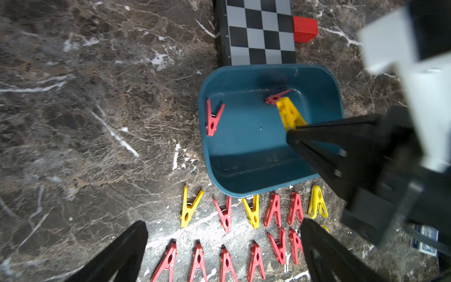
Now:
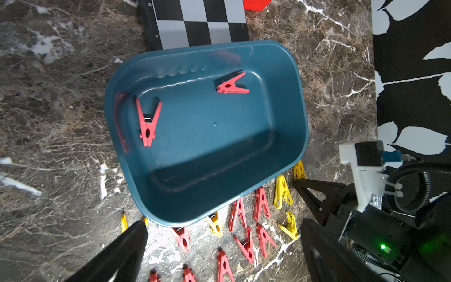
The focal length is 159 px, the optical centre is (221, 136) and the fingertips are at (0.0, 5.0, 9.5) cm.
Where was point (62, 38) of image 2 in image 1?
[169, 56]
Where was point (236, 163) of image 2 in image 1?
[275, 165]
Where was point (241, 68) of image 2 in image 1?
[287, 85]
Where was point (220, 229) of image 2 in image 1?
[257, 220]
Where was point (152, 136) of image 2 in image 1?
[214, 129]
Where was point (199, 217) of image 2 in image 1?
[245, 195]
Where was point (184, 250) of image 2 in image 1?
[225, 230]
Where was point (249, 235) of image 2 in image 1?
[282, 236]
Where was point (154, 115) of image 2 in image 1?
[217, 113]
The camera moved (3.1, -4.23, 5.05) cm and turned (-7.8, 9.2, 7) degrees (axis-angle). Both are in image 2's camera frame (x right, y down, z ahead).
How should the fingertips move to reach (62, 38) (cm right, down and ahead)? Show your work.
Same point in image 1: (169, 56)
Lens distortion: small
Without the rotation = (169, 56) rotated by (7.8, -9.2, -7) degrees = (120, 29)
Disparity in x = 120 − 62 = 58 px
Pixels from centre = 120 − 221 = -101 px
Depth = (focal length × move right − pixels from centre × move ahead) / disparity = (159 × 3.1 − (-101) × 5.05) / 58 = (492.9 − (-510.05)) / 58 = 1002.95 / 58 = 17.3 cm
Right of the camera ≈ -17.4 cm
Down from the camera ≈ -10.1 cm
From the fingertips = (right, down, depth) − fingertips = (-17.4, -10.1, 17.3) − (0.0, 5.0, 9.5) = (-17.4, -15.1, 7.8) cm
Between the fingers? no
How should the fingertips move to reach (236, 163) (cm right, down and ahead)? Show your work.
Same point in image 1: (275, 165)
Lens distortion: small
Without the rotation = (275, 165) rotated by (7.8, -9.2, -7) degrees = (249, 137)
Disparity in y = 137 − 163 = -26 px
Pixels from centre = 137 − 136 = 1 px
Depth = (focal length × move down − pixels from centre × move ahead) / disparity = (159 × (-4.23) − 1 × 5.05) / (-26) = (-672.57 − 5.05) / (-26) = -677.62 / (-26) = 26.1 cm
Right of the camera ≈ 2.4 cm
Down from the camera ≈ 4.1 cm
From the fingertips = (right, down, depth) − fingertips = (2.4, 4.1, 26.1) − (0.0, 5.0, 9.5) = (2.4, -0.9, 16.6) cm
Between the fingers? no
